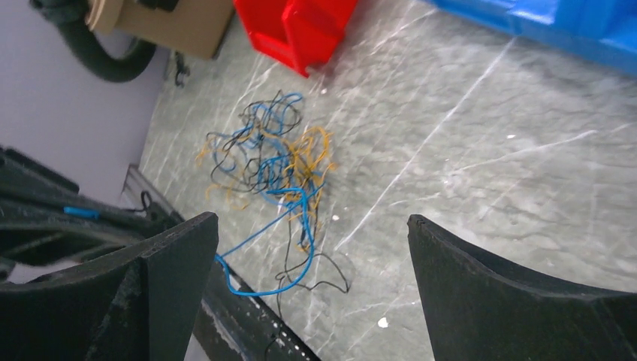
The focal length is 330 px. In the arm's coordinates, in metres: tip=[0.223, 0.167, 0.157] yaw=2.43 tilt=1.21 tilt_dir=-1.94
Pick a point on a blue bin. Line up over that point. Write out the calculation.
Blue bin: at (587, 26)
Where the gripper would land: (444, 231)
Error right in the image: about 0.107 m
Error up in the image: about 0.096 m
Image right, in the arm's axes = (cos(yaw), sin(yaw)) = (cos(2.43), sin(2.43)) = (-0.757, 0.653)
Image up, in the arm's axes = (-sin(yaw), cos(yaw)) = (-0.653, -0.757)
Move = error right * image right + error up * image up = 0.107 * (-0.757, 0.653) + 0.096 * (-0.653, -0.757) = (-0.144, -0.003) m
Goal = tip + move = (0.223, 0.167) + (-0.144, -0.003) = (0.079, 0.164) m
Distance to move = sqrt((-0.144)^2 + (-0.003)^2) = 0.144 m
Lined up before moving (within 0.02 m)? 0.144 >= 0.02, so no
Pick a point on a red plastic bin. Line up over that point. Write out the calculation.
Red plastic bin: at (295, 28)
Where the gripper would land: (444, 231)
Error right in the image: about -0.102 m
Error up in the image: about 0.196 m
Image right, in the arm's axes = (cos(yaw), sin(yaw)) = (cos(2.43), sin(2.43)) = (-0.757, 0.653)
Image up, in the arm's axes = (-sin(yaw), cos(yaw)) = (-0.653, -0.757)
Move = error right * image right + error up * image up = -0.102 * (-0.757, 0.653) + 0.196 * (-0.653, -0.757) = (-0.051, -0.215) m
Goal = tip + move = (0.223, 0.167) + (-0.051, -0.215) = (0.172, -0.048) m
Distance to move = sqrt((-0.051)^2 + (-0.215)^2) = 0.221 m
Lined up before moving (within 0.02 m)? 0.221 >= 0.02, so no
